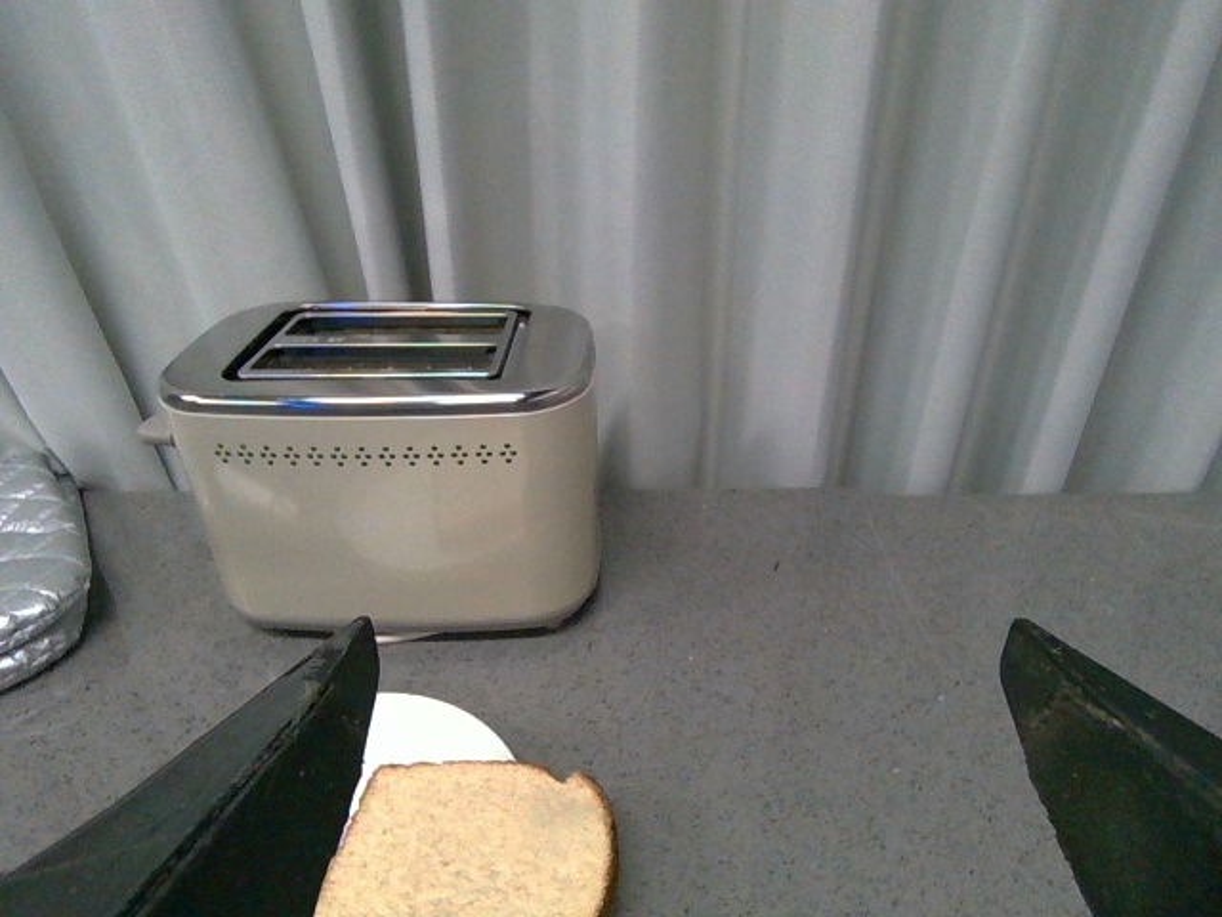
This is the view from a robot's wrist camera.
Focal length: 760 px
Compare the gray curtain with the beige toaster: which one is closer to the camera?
The beige toaster.
